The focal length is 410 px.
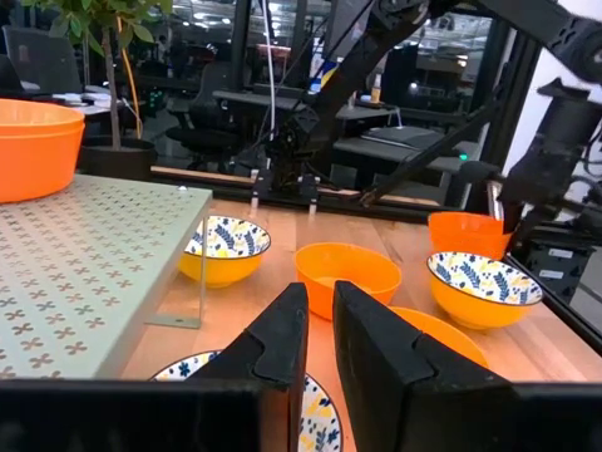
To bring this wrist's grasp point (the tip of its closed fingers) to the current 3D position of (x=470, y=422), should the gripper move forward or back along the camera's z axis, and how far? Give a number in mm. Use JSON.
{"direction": "back", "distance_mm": 66}

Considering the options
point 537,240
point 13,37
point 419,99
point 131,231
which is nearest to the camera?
point 131,231

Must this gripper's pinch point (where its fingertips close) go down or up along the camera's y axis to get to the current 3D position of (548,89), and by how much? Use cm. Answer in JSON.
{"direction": "up", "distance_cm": 18.7}

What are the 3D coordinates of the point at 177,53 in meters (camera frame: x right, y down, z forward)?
(-0.904, -1.258, 2.927)

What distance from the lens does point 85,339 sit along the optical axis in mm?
148

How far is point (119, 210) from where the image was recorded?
10.76 inches

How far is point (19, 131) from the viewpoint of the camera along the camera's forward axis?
0.880 feet

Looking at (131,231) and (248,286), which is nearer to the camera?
(131,231)

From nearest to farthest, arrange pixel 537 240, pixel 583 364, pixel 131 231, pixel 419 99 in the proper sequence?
1. pixel 131 231
2. pixel 583 364
3. pixel 537 240
4. pixel 419 99

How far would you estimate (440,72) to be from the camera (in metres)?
3.187

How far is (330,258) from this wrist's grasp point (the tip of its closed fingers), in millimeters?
399

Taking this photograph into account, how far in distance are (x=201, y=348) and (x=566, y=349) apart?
1.269 feet

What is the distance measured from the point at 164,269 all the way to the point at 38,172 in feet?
0.507

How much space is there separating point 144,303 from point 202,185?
2.065ft

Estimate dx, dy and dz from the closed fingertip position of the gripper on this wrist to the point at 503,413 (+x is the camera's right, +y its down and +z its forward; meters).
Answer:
(0.013, -0.003, -0.071)

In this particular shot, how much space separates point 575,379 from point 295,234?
39.7cm

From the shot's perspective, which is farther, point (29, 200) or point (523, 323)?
point (523, 323)

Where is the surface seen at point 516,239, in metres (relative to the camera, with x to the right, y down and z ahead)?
(0.290, 0.018, 0.559)

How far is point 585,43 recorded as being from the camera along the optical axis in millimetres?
465

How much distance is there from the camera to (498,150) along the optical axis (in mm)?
704

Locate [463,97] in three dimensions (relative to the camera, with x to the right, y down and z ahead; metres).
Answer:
(1.265, -1.004, 3.225)

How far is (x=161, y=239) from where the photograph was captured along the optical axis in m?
0.239

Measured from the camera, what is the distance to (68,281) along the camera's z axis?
183mm

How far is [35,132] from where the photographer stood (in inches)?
10.93

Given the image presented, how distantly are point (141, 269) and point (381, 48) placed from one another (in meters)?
0.544

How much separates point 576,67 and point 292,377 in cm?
55.9

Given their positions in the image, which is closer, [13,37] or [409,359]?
[409,359]
